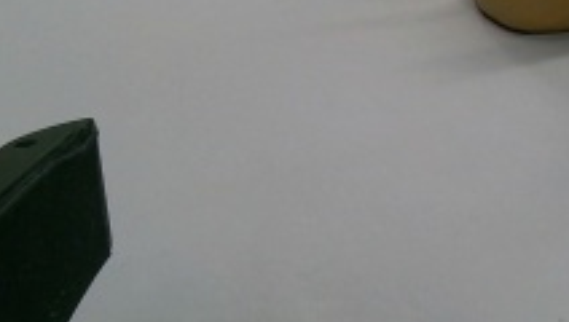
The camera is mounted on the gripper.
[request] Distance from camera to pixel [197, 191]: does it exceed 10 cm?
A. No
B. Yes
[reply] B.
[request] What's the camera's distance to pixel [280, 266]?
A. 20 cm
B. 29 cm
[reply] A.
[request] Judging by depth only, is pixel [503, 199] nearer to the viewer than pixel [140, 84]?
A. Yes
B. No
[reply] A.
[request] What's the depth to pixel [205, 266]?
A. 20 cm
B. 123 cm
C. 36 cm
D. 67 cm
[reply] A.
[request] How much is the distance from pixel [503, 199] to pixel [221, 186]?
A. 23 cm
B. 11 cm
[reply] B.
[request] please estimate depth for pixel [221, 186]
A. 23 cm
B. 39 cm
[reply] A.
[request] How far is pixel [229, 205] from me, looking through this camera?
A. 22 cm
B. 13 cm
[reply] A.
